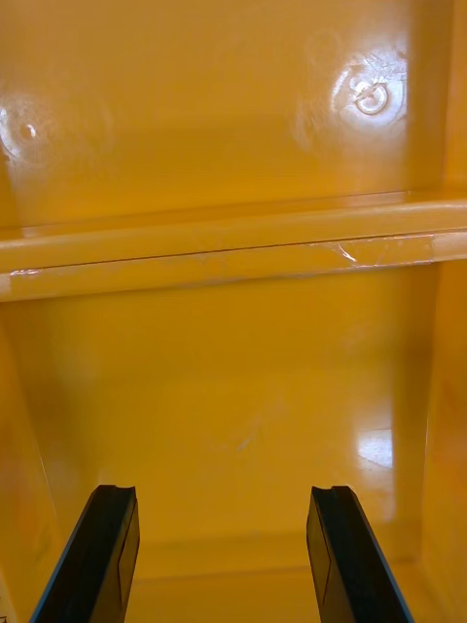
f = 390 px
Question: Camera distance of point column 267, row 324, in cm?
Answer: ~26.9cm

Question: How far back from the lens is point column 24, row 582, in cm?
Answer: ~26.5cm

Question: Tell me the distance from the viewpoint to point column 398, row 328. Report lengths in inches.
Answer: ~10.7in

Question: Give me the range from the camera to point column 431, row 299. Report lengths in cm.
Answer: ~26.6cm

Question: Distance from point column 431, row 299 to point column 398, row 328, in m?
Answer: ~0.030m

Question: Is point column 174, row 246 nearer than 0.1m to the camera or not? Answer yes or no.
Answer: no

